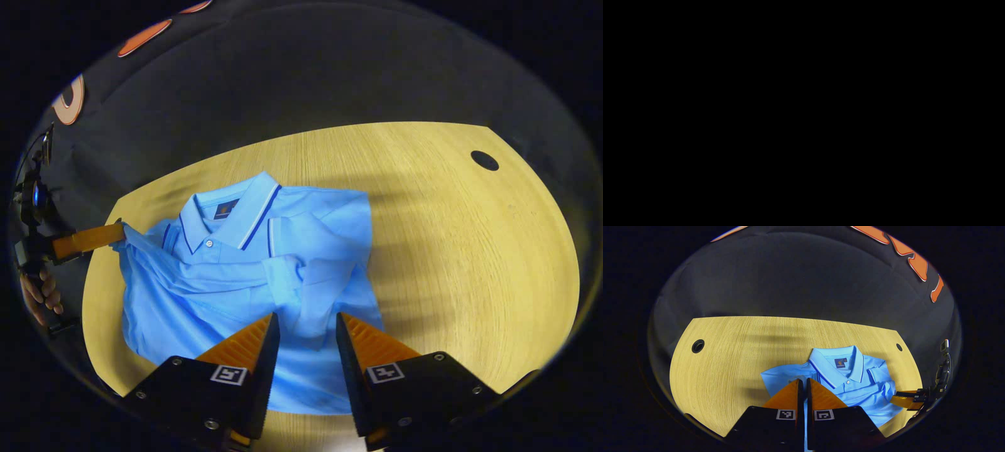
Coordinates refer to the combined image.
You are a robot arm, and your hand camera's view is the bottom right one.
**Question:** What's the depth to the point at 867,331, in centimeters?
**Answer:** 40.1 centimeters.

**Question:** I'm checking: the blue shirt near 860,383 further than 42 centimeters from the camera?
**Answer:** No.

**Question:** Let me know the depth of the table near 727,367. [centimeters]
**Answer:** 19.4 centimeters.

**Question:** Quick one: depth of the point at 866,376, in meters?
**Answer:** 0.240 meters.

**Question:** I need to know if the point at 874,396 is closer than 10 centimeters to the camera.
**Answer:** No.

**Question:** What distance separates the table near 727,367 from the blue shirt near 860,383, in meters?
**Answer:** 0.346 meters.

